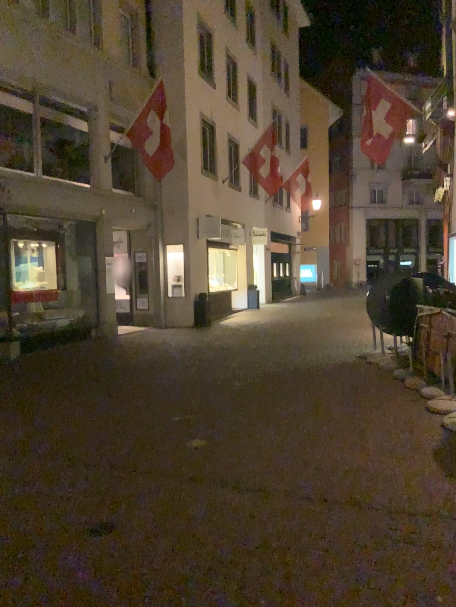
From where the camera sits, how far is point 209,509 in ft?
10.3

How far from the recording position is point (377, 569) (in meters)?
2.41

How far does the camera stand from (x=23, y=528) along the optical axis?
3.14 m

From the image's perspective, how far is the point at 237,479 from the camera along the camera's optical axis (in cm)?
355

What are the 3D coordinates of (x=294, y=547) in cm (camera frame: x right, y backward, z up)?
(35, -266, -132)

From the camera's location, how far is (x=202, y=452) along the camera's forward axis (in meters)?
4.11

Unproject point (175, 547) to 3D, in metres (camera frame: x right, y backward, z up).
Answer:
(-0.28, -2.77, -1.37)

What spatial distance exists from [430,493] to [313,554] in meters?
0.93

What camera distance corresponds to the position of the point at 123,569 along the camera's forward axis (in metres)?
2.63

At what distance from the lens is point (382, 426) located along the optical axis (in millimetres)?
4297

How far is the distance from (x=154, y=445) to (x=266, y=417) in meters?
1.11

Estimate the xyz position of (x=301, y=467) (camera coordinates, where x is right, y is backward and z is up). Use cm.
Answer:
(54, -364, -122)

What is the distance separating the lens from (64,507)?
337 centimetres

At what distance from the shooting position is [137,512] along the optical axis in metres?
3.21
